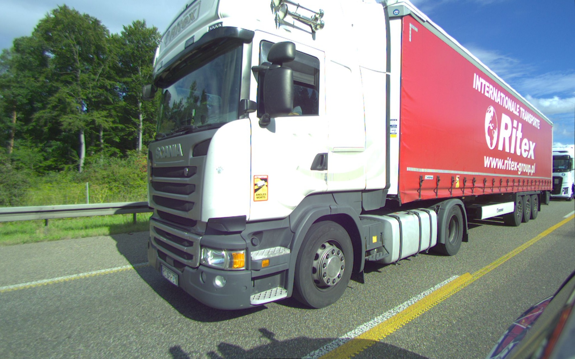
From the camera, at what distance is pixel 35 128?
52.9 meters

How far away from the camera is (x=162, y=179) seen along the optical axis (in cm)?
392

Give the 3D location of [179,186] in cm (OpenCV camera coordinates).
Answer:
(-119, 11, 341)

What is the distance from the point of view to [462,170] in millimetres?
6010

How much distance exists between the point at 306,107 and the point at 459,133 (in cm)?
385

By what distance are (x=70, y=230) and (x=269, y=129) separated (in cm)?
749

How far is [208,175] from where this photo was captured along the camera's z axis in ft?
9.03

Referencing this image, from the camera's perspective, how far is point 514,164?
8461 mm

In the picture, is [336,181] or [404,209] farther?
[404,209]

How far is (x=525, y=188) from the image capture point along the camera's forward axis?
30.6ft

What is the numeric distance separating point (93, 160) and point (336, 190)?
63.4 feet

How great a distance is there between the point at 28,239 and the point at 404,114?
26.7 ft

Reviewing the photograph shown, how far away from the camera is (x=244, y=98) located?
8.81 feet

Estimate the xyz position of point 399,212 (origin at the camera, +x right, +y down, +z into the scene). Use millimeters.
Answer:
(1752, 538, 4517)

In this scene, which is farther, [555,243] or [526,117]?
[526,117]

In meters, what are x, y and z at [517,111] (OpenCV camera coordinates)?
(6.86, -1.82, 8.70)

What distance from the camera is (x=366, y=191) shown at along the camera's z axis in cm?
399

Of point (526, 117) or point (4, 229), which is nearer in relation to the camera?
point (4, 229)

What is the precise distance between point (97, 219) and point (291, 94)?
32.5 ft

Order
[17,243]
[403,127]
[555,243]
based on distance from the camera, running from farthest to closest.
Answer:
[555,243], [17,243], [403,127]

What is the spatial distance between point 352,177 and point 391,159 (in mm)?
863

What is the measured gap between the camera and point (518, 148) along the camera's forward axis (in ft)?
28.7

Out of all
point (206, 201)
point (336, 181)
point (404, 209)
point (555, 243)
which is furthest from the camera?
point (555, 243)
